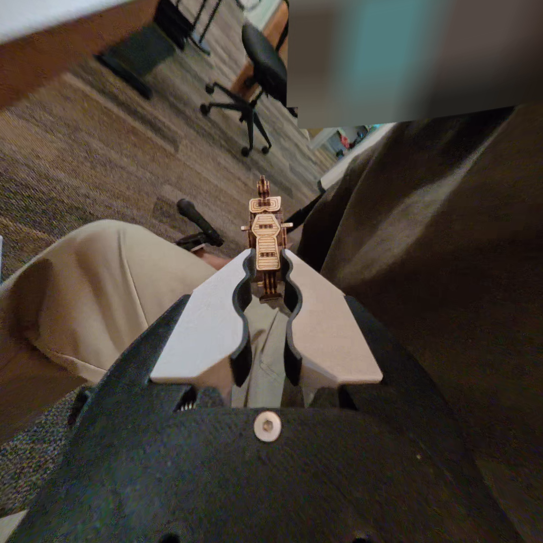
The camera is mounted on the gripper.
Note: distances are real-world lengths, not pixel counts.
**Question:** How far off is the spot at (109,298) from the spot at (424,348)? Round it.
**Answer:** 32 cm.

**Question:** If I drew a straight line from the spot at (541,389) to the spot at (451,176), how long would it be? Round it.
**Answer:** 15 cm.

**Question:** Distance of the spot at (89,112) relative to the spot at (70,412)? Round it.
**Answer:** 114 cm.

